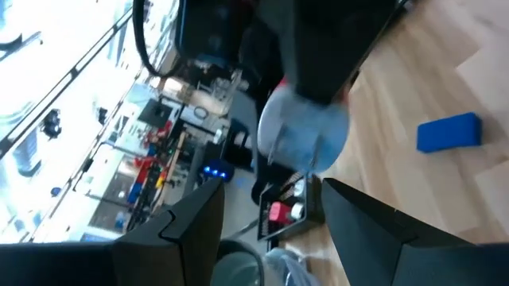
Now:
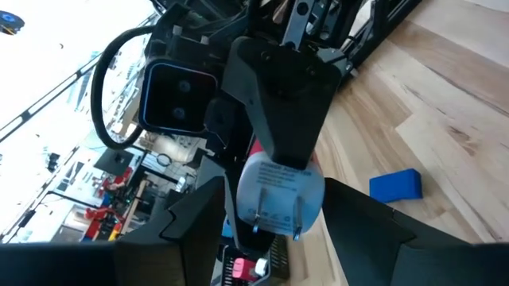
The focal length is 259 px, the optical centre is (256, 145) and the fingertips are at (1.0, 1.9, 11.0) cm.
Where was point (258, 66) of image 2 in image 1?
out of view
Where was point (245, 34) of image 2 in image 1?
out of view
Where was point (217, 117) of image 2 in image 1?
[252, 48]
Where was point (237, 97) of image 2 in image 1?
[271, 26]
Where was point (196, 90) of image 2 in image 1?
[232, 18]
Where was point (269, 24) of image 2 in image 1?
out of view
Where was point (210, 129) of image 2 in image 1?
[244, 60]
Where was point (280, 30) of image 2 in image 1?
out of view
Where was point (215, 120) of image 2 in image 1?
[250, 50]
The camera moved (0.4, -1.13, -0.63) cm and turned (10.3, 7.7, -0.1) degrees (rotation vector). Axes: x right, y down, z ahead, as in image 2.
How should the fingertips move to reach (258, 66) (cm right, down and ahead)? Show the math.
Match in image 1: out of view, so can't triangulate
Estimated depth ≈ 12.9 cm
Right of the camera = (x - centre x) × depth / focal length = (258 - 256) × 12.9 / 259 = 0.1 cm
Down from the camera = (y - centre y) × depth / focal length = (66 - 145) × 12.9 / 259 = -3.9 cm
Offset = (right, down, depth) - fingertips = (0.1, -3.9, 12.9) - (1.0, 1.9, 11.0) = (-0.9, -5.8, 1.9) cm
Between the fingers? no
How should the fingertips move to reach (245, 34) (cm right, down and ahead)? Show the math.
Match in image 1: out of view, so can't triangulate
Estimated depth ≈ 15.3 cm
Right of the camera = (x - centre x) × depth / focal length = (245 - 256) × 15.3 / 259 = -0.6 cm
Down from the camera = (y - centre y) × depth / focal length = (34 - 145) × 15.3 / 259 = -6.6 cm
Offset = (right, down, depth) - fingertips = (-0.6, -6.6, 15.3) - (1.0, 1.9, 11.0) = (-1.6, -8.5, 4.3) cm
Between the fingers? no
